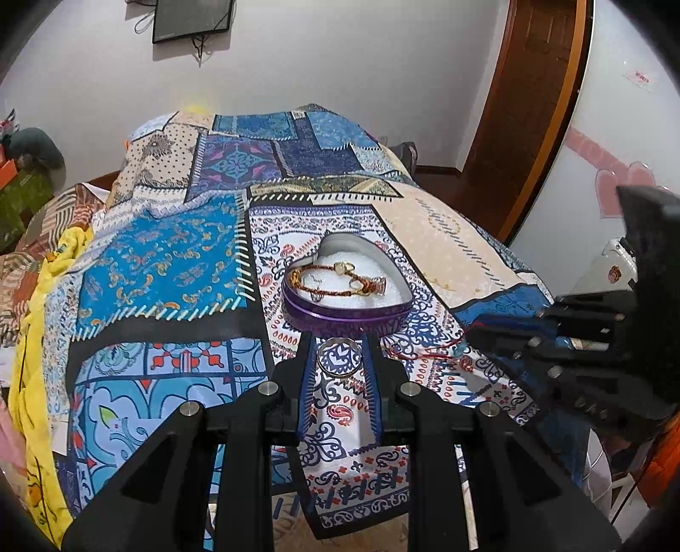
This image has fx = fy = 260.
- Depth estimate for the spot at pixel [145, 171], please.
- 40cm.
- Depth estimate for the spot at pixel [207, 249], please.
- 27cm.
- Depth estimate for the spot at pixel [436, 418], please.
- 6cm.
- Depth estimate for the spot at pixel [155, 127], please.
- 47cm.
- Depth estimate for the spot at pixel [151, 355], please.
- 15cm.
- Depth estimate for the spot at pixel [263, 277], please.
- 24cm.
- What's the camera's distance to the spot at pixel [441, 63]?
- 129cm.
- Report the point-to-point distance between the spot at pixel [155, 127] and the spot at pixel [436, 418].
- 77cm.
